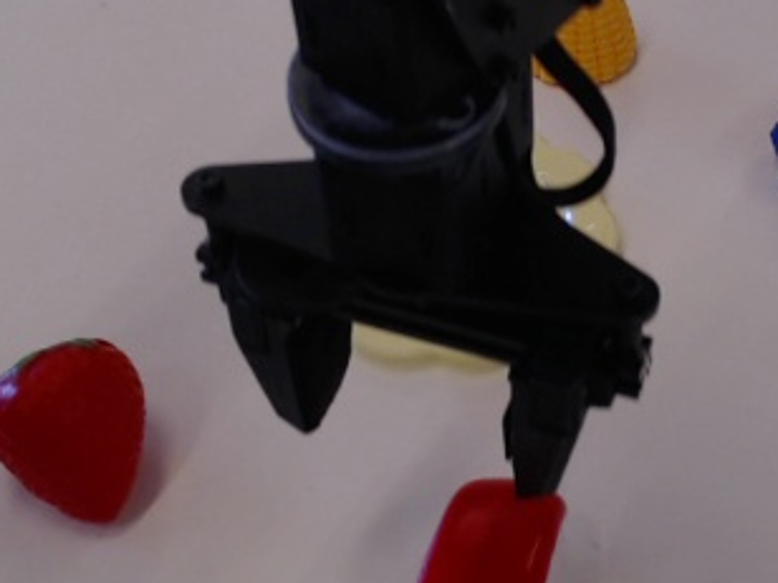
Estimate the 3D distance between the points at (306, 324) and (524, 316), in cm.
5.2
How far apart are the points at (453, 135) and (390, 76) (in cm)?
1.7
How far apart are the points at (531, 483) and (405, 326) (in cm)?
4.7
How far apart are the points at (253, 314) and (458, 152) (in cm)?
7.9
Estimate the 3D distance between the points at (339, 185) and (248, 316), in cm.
5.3
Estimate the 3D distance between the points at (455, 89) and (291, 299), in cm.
8.0
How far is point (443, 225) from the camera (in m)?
0.289
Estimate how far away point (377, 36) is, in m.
0.254
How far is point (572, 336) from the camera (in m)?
0.310
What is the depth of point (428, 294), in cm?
30.5
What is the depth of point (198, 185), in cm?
32.2
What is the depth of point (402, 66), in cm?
25.6
